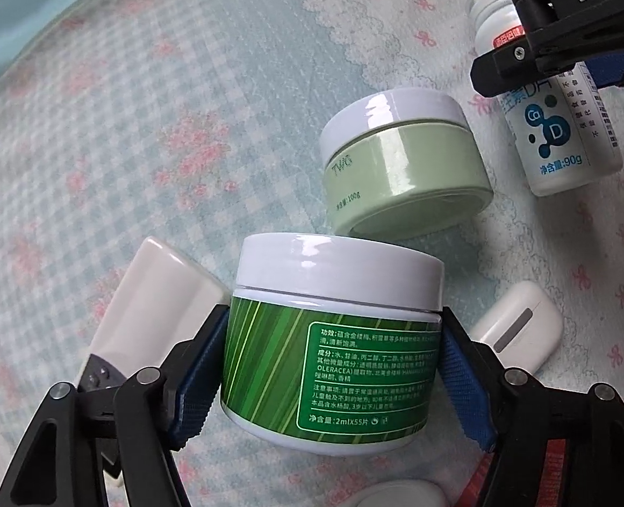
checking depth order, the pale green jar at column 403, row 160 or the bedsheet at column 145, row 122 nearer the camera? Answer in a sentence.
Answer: Of the pale green jar at column 403, row 160 and the bedsheet at column 145, row 122, the shallower in depth is the pale green jar.
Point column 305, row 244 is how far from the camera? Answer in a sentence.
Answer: Point column 305, row 244 has a depth from the camera of 8.8 cm.
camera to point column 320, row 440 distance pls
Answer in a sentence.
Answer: The camera sees point column 320, row 440 at a depth of 8.0 cm.
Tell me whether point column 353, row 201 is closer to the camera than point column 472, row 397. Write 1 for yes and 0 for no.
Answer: 0
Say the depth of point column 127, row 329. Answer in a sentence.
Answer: In this image, the depth of point column 127, row 329 is roughly 15.1 cm.
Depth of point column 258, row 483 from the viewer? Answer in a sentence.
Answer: Point column 258, row 483 sits 14.9 cm from the camera.
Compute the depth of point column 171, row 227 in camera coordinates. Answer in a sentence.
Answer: The photo places point column 171, row 227 at a depth of 17.5 cm.
